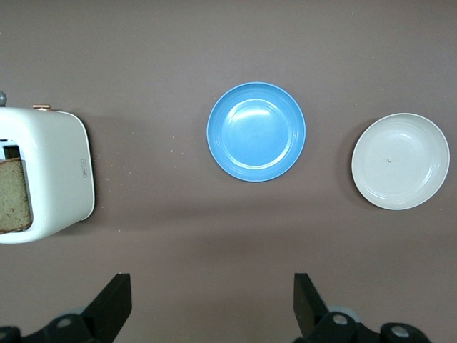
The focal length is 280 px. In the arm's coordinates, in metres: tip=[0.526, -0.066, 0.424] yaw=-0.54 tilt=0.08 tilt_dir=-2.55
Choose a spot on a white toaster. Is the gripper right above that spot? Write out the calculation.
White toaster: pixel (50, 174)
Going straight down, the gripper lands at: (232, 172)
Offset right in the picture ≈ -0.299 m
Offset up in the picture ≈ 0.019 m
Picture right, in the arm's axes = (cos(yaw), sin(yaw)) = (cos(-0.54), sin(-0.54)) = (0.858, -0.514)
Picture up, in the arm's axes = (-sin(yaw), cos(yaw)) = (0.514, 0.858)
Move = offset right * picture right + offset up * picture up = -0.299 * (0.858, -0.514) + 0.019 * (0.514, 0.858) = (-0.247, 0.170) m
Target = tip + move = (0.526, -0.066) + (-0.247, 0.170) = (0.279, 0.104) m
Length of the move = sqrt((-0.247)^2 + 0.170^2) = 0.300 m
Lined up (within 0.02 m)? 0.300 >= 0.02, so no
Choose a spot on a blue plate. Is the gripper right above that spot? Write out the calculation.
Blue plate: pixel (255, 132)
Going straight down, the gripper lands at: (232, 172)
Offset right in the picture ≈ 0.048 m
Offset up in the picture ≈ 0.080 m
Picture right, in the arm's axes = (cos(yaw), sin(yaw)) = (cos(-0.54), sin(-0.54)) = (0.858, -0.514)
Picture up, in the arm's axes = (-sin(yaw), cos(yaw)) = (0.514, 0.858)
Move = offset right * picture right + offset up * picture up = 0.048 * (0.858, -0.514) + 0.080 * (0.514, 0.858) = (0.082, 0.044) m
Target = tip + move = (0.526, -0.066) + (0.082, 0.044) = (0.608, -0.022) m
Length of the move = sqrt(0.082^2 + 0.044^2) = 0.093 m
Lined up (within 0.02 m)? 0.093 >= 0.02, so no
